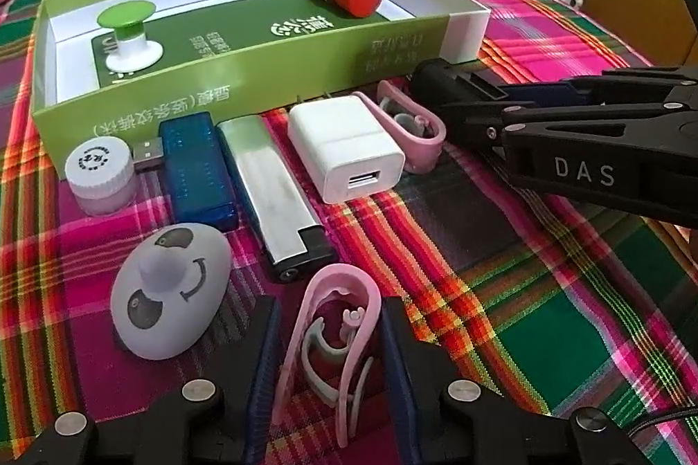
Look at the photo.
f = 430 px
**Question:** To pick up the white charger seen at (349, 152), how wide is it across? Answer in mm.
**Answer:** 33 mm

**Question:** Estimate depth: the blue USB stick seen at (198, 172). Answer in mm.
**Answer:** 145 mm

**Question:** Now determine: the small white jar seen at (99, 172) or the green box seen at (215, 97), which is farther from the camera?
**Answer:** the green box

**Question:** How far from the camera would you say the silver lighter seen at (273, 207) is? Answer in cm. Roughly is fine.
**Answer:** 14 cm

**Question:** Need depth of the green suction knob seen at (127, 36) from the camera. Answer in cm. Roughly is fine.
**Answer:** 20 cm

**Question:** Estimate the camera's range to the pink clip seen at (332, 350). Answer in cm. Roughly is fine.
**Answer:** 11 cm

